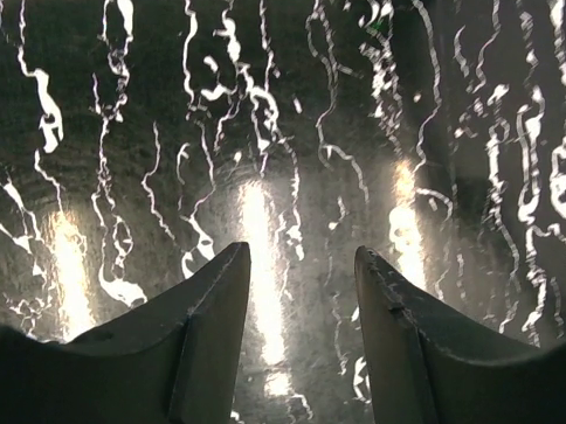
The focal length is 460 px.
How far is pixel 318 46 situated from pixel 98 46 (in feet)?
0.505

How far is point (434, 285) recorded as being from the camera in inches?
15.06

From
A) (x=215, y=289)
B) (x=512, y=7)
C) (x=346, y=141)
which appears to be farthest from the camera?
(x=512, y=7)

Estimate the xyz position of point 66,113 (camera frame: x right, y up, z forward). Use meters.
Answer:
(-0.141, 0.064, 0.301)

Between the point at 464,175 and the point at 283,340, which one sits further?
the point at 464,175

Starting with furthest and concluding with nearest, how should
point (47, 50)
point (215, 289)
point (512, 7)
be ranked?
point (512, 7)
point (47, 50)
point (215, 289)

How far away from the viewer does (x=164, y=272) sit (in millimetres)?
326

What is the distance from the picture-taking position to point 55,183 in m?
0.303

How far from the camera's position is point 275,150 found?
338mm

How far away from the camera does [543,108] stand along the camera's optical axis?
0.397 m

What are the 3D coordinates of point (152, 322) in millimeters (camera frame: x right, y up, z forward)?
(-22, -19, 80)

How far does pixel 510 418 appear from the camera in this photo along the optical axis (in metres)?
0.041

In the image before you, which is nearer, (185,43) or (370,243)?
(185,43)

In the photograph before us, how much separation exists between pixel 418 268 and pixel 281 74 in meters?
0.192

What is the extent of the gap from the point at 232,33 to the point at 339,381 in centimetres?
28.0

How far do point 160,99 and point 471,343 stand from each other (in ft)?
0.945

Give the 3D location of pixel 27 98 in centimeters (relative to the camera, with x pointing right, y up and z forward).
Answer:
(-16.2, 7.2, 29.5)

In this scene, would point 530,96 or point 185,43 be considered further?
point 530,96

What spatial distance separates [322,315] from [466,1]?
0.287 metres

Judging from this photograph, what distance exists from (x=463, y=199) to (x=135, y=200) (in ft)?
0.867

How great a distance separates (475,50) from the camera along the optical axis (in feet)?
1.228

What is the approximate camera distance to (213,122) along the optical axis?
12.81 inches

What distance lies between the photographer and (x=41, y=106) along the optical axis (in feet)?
0.976
